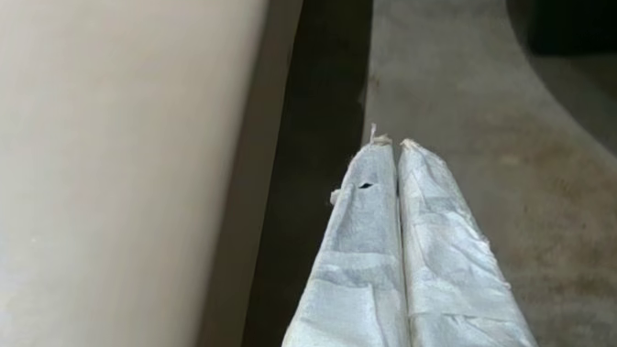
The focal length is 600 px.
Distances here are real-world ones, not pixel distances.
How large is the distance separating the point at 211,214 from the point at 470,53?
33.24 inches

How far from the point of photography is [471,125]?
98.3 centimetres

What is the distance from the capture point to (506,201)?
0.889 m

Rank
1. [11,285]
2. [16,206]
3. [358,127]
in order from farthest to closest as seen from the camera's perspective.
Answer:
[358,127]
[16,206]
[11,285]

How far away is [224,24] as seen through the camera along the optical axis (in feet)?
1.559

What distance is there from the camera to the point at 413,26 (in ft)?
3.733

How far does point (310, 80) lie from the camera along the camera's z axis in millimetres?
1046

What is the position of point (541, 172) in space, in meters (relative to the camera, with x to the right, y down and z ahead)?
(0.368, -0.001, 0.924)

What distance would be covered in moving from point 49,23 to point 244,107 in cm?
16.3

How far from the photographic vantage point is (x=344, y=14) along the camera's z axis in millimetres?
1158

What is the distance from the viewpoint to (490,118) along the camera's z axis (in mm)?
995

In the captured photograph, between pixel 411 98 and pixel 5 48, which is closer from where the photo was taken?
pixel 5 48

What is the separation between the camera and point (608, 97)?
102.8cm

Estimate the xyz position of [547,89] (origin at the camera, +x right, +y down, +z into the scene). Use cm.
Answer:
(42.5, -14.9, 104.0)

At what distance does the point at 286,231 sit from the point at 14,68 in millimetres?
488

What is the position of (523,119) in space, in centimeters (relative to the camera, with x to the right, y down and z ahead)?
(36.3, -9.1, 99.3)

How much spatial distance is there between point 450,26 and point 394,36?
0.382 ft

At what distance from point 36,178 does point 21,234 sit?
3.9 centimetres

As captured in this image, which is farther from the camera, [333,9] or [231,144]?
[333,9]

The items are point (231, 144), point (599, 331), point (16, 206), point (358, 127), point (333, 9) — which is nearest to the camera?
point (16, 206)

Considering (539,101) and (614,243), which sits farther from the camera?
(539,101)

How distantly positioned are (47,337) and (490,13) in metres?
1.068

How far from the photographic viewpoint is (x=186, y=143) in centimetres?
39.6
